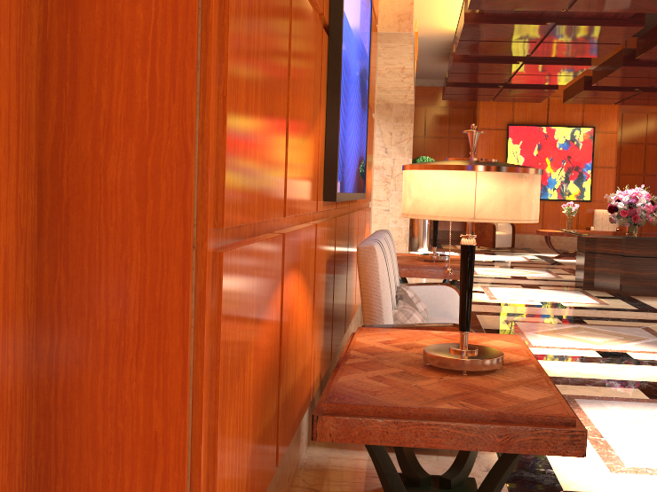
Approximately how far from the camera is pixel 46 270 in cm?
164

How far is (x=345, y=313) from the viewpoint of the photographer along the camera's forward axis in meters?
4.90

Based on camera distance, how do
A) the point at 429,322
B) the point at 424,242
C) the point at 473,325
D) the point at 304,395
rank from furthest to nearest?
the point at 424,242
the point at 473,325
the point at 429,322
the point at 304,395

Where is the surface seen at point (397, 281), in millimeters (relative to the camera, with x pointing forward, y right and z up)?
(4661, 409, -211)

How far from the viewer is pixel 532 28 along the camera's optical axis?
967 centimetres

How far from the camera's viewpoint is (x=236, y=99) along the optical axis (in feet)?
5.70

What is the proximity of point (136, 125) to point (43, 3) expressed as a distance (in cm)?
31

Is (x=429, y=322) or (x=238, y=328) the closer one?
(x=238, y=328)

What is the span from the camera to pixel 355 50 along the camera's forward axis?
418 cm

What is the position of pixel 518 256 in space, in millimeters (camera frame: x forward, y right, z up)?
(15546, 3777, -212)

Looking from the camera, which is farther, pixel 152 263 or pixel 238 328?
pixel 238 328

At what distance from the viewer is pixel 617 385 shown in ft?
16.3

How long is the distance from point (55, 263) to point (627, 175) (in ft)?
66.3

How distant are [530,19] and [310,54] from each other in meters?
7.35

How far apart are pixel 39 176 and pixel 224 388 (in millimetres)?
592

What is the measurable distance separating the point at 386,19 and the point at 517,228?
1145cm

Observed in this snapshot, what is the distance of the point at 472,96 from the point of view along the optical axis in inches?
649

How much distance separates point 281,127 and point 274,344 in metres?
0.65

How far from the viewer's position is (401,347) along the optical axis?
2.93m

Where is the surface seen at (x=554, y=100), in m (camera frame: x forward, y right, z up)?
(17.96, 5.22, 3.36)

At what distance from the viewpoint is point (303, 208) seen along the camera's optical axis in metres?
2.84

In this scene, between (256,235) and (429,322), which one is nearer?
(256,235)

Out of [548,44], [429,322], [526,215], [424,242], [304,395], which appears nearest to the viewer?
[526,215]
